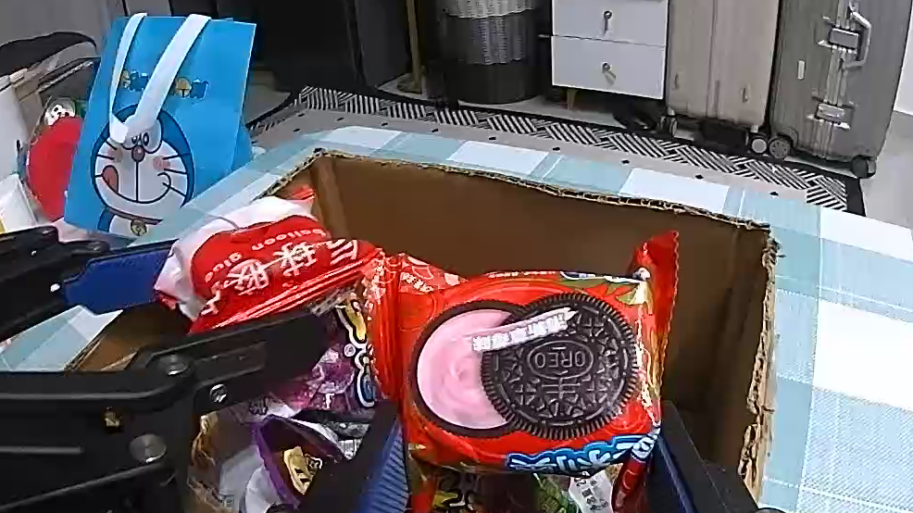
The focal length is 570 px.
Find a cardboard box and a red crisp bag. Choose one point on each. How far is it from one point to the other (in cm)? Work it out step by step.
Cardboard box: pixel (472, 223), depth ≈ 24.3 cm
Red crisp bag: pixel (503, 369), depth ≈ 11.1 cm
Difference in the image plane ≈ 4.5 cm
Depth difference = 24.3 - 11.1 = 13.2 cm
Total distance = √(difference in the image plane² + depth difference²) = √(4.5² + 13.2²) = 13.9 cm
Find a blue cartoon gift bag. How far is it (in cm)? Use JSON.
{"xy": [164, 122], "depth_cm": 48.0}
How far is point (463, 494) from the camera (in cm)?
12.4
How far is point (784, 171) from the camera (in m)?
1.561
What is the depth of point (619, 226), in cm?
21.5
